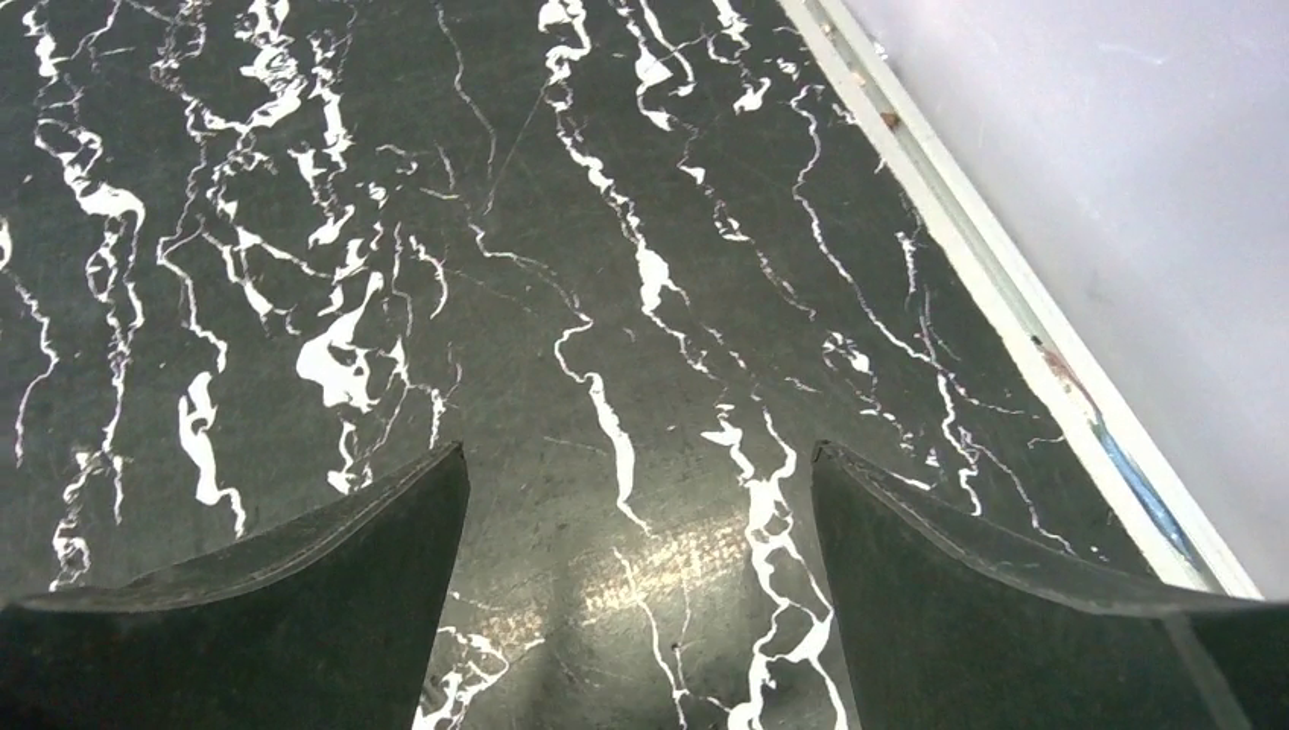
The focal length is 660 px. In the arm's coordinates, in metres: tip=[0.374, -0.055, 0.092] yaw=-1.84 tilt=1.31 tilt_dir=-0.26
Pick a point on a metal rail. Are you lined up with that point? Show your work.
Metal rail: pixel (988, 289)
Going straight down, the gripper lands at: (650, 527)
Gap right in the image ≈ 0.132 m
Gap up in the image ≈ 0.087 m
Image right, in the arm's axes = (cos(yaw), sin(yaw)) = (cos(-1.84), sin(-1.84)) = (-0.266, -0.964)
Image up, in the arm's axes = (-sin(yaw), cos(yaw)) = (0.964, -0.266)
Move = gap right × image right + gap up × image up = 0.132 × (-0.266, -0.964) + 0.087 × (0.964, -0.266) = (0.049, -0.150) m
Target = tip + move = (0.374, -0.055) + (0.049, -0.150) = (0.423, -0.205) m
Distance to move = √(0.049² + (-0.150)²) = 0.158 m
Lined up (within 0.02 m)? 0.158 ≥ 0.02, so no
